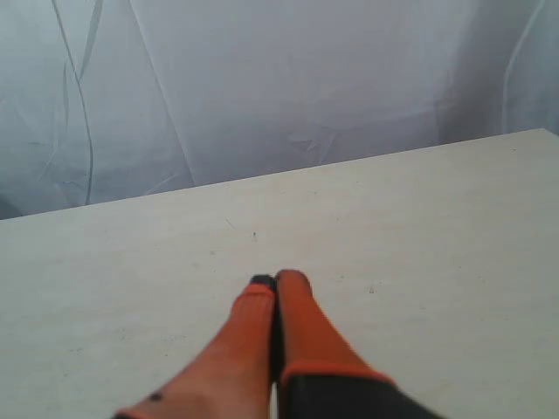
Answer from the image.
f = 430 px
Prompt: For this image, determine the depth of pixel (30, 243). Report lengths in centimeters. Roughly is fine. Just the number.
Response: 64

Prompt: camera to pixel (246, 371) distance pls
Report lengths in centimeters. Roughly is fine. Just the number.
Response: 7

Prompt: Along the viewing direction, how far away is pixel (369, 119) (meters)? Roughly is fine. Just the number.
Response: 0.76

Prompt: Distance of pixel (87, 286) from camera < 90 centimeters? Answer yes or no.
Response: yes

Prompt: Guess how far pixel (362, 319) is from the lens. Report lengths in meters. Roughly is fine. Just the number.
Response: 0.38

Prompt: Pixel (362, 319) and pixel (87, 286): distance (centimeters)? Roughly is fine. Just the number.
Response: 33

